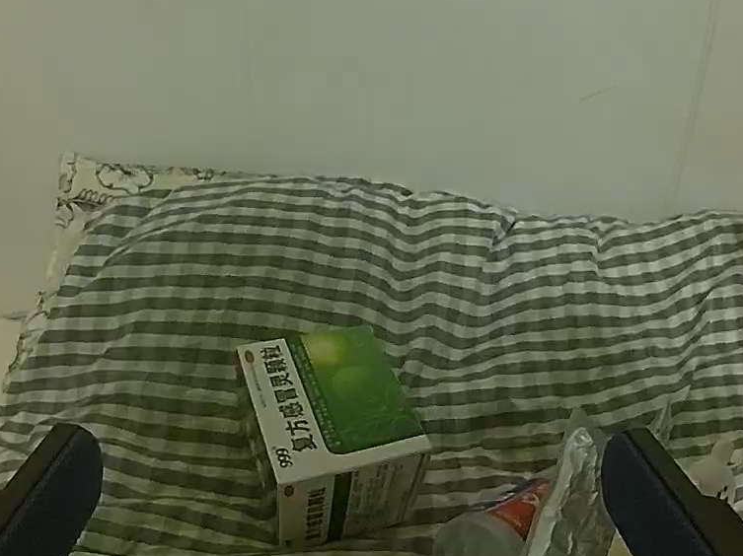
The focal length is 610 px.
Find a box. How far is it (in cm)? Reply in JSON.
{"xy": [337, 435], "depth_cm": 27.1}
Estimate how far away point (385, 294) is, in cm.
41.4
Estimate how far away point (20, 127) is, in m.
0.51
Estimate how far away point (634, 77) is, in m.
0.45
